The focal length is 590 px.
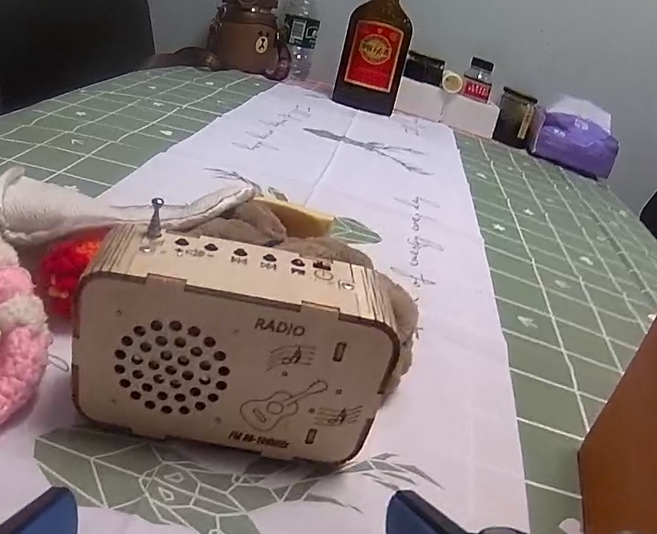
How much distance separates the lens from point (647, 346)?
0.838ft

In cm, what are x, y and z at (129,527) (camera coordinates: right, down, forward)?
(-6.7, 8.8, 18.3)

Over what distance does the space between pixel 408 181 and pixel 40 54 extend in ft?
1.499

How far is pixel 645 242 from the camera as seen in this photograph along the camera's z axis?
2.369ft

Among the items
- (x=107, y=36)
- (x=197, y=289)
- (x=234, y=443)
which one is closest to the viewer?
(x=197, y=289)

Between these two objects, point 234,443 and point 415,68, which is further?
point 415,68

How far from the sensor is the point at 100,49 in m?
0.784

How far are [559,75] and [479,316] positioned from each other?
0.795 metres

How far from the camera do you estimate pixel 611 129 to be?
102.8 cm

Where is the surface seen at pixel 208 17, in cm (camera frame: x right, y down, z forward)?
(-20.8, -47.4, 104.9)

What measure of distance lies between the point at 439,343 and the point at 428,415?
71 mm

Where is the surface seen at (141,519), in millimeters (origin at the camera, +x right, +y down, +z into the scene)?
(-63, 87, 188)

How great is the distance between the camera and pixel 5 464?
18.9 cm

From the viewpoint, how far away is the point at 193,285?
194mm

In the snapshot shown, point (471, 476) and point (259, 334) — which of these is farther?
point (471, 476)

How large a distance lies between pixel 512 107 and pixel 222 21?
1.678ft

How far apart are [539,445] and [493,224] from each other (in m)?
0.328

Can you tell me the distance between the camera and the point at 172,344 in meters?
0.202

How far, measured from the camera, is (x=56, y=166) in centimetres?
45.0

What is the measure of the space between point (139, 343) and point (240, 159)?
37.7cm

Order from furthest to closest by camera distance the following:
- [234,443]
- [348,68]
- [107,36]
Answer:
[348,68]
[107,36]
[234,443]

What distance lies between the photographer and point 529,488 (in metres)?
0.256

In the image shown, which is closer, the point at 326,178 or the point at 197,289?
the point at 197,289
